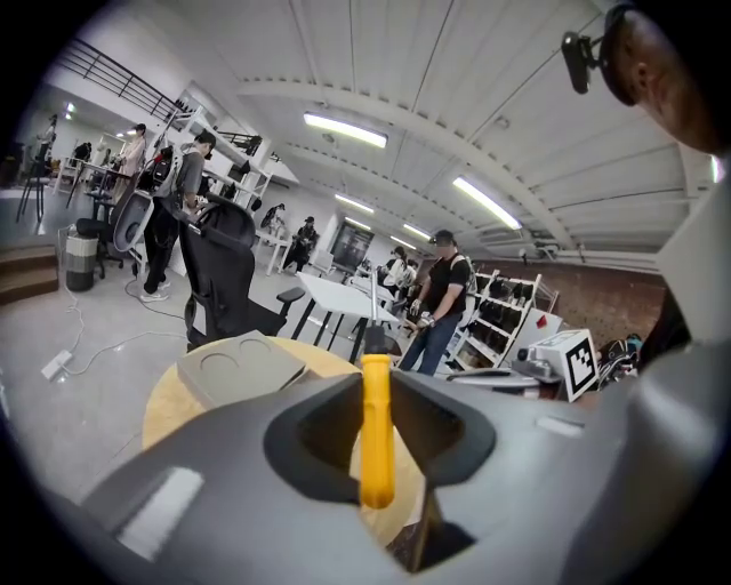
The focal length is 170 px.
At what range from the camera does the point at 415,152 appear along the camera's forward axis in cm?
218.0

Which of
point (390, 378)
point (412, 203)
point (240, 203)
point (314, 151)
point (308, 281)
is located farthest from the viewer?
point (412, 203)

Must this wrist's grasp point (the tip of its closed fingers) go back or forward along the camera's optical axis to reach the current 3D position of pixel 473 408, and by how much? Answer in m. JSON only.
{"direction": "back", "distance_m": 0.057}

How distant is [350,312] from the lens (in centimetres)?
105.7

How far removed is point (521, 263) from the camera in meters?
2.79

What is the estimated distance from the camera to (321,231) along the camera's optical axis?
5.10 m

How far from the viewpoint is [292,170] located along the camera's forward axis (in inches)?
157.69

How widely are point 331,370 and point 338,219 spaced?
5.32 metres

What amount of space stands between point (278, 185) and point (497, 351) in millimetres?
7087

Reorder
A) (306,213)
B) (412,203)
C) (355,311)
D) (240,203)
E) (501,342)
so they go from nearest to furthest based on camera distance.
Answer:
(355,311)
(501,342)
(240,203)
(412,203)
(306,213)

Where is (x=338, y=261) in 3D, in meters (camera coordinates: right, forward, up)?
(-0.975, 5.255, 0.882)

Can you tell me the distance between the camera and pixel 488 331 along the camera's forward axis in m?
2.55

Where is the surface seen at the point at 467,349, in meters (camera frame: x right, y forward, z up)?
(1.882, 2.943, -1.154)

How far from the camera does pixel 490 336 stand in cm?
246.2

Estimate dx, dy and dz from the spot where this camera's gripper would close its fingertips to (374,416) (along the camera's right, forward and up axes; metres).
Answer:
(-0.005, -0.011, -0.031)

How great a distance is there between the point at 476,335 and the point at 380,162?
370.2 cm

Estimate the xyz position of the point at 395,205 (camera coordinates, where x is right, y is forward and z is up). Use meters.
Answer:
(0.724, 4.496, 2.364)

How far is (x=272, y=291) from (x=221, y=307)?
7.341ft

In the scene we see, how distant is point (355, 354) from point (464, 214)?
11.957ft

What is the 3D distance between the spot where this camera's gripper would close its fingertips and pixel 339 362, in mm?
521

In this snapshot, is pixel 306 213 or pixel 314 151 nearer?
pixel 314 151

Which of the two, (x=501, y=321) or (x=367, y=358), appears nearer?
(x=367, y=358)

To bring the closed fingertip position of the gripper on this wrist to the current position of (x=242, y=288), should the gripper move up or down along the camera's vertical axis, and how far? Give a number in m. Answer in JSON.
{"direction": "up", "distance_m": 0.056}

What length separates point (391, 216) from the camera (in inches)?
198.71

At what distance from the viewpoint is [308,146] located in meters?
3.04

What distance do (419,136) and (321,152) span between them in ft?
8.07

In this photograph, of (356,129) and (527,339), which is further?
(527,339)
